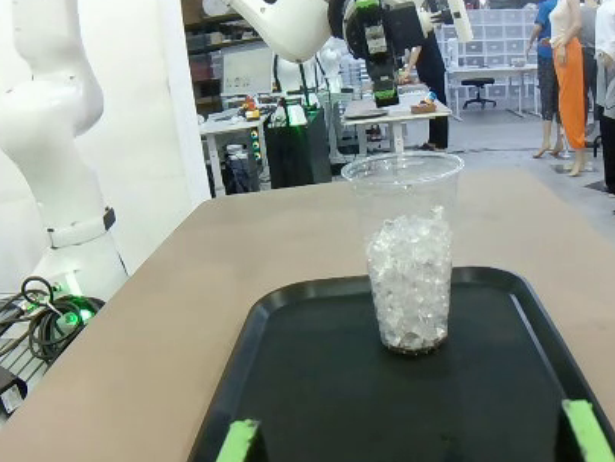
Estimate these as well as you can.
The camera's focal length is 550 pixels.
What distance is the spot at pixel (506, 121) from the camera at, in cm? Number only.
549.9
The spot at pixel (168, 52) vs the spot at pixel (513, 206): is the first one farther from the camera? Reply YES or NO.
YES
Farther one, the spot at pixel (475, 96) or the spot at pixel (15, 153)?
spot at pixel (475, 96)
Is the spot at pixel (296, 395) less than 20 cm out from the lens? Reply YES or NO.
NO
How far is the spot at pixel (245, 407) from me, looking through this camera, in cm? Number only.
38.3
